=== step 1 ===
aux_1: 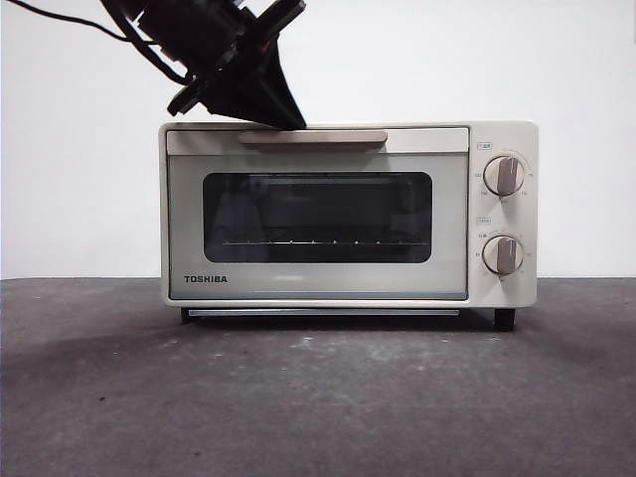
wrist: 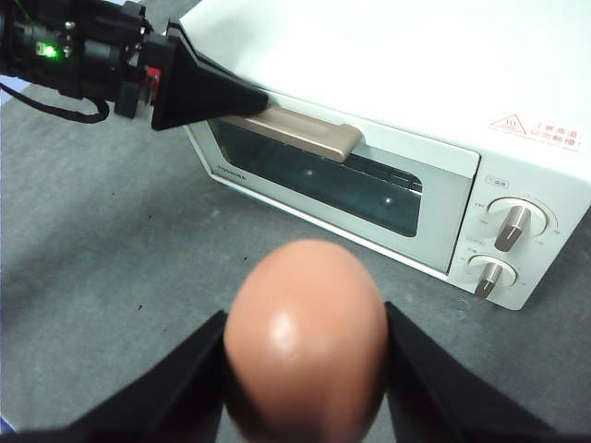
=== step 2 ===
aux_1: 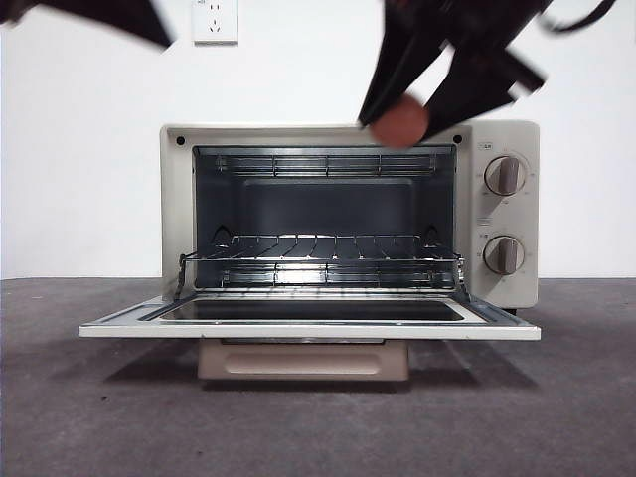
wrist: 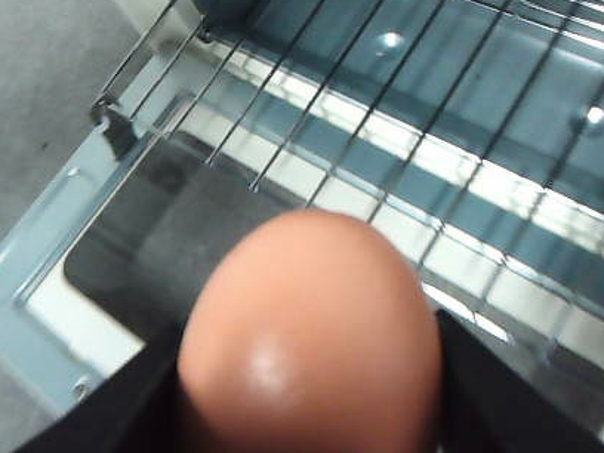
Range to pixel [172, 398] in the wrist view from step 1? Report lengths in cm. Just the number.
7.7
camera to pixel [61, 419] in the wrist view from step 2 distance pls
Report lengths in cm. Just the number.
8.7
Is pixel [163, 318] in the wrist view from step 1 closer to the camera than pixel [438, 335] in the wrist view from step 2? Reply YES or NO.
NO
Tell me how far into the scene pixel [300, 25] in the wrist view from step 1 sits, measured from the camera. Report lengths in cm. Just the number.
35.2
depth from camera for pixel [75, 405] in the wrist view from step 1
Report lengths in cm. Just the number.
39.8
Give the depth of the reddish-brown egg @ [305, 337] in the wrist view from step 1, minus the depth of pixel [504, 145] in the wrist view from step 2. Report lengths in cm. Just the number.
-20.7
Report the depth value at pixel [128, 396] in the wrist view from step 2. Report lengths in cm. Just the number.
9.3
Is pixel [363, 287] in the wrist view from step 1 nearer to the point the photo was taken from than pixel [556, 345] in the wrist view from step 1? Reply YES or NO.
YES
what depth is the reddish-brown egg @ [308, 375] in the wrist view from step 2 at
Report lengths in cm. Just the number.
9.1
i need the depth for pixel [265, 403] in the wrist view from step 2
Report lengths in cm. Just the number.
9.1
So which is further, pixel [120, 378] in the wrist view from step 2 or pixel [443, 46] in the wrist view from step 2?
pixel [443, 46] in the wrist view from step 2
